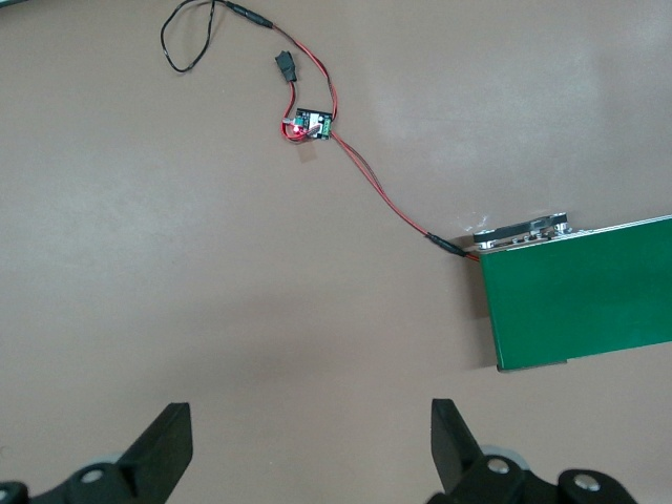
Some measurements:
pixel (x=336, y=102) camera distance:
55 cm.
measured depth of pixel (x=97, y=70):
57 cm.
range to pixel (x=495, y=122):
53 cm.
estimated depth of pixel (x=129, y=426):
63 cm.
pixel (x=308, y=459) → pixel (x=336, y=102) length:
52 cm.
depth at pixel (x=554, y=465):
58 cm.
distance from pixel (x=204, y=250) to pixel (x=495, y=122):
44 cm.
